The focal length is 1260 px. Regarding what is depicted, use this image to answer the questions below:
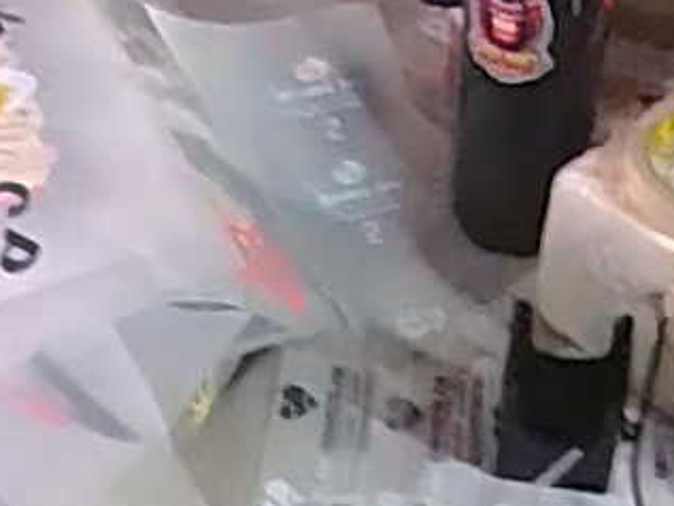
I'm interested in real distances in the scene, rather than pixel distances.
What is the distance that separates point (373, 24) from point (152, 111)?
0.688 feet

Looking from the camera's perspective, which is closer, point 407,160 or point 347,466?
point 347,466

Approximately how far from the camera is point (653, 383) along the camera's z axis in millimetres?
646

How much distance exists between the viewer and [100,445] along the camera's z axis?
52.0cm

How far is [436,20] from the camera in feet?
2.936

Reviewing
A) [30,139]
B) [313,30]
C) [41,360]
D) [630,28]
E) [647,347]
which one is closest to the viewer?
[41,360]

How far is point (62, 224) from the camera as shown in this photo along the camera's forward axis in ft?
1.767

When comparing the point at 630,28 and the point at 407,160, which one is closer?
the point at 407,160

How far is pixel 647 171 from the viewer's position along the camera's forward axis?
2.034ft

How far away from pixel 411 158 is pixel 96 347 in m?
0.318

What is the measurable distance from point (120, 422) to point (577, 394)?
23.7cm

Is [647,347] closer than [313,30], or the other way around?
[647,347]

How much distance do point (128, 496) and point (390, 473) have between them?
0.164 metres

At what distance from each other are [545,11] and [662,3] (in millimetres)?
284

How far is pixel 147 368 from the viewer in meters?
0.519

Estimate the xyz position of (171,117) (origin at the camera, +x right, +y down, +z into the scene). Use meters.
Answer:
(-0.084, -0.068, 0.640)

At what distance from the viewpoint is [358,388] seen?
2.251ft

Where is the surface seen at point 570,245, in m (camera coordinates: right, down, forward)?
(0.117, -0.004, 0.635)

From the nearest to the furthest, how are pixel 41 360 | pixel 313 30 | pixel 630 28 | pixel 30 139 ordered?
pixel 41 360 < pixel 30 139 < pixel 313 30 < pixel 630 28

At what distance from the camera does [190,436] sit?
0.628 meters

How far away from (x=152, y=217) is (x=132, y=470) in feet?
0.363

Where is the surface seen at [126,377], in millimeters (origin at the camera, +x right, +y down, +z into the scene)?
(-87, 51, 517)

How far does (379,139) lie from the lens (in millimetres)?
766
